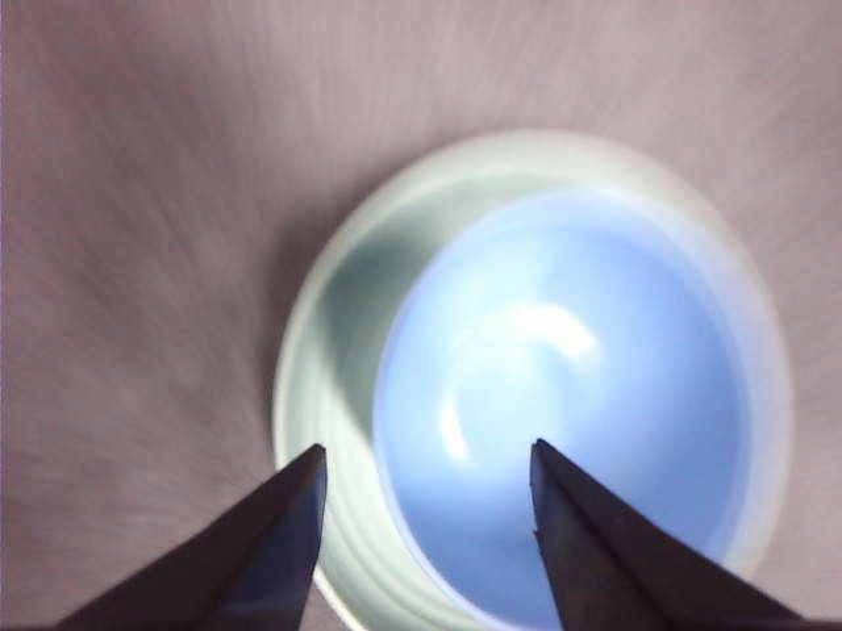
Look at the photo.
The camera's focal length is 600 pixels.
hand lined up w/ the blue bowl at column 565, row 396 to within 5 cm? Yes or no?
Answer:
No.
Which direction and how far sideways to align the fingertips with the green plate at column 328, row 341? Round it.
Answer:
Left by 4 cm.
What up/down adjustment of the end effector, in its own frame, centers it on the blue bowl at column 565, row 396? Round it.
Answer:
Down by 5 cm.
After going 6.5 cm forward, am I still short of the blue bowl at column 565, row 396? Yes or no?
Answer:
Yes.
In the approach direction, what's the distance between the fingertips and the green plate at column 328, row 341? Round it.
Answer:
~9 cm.
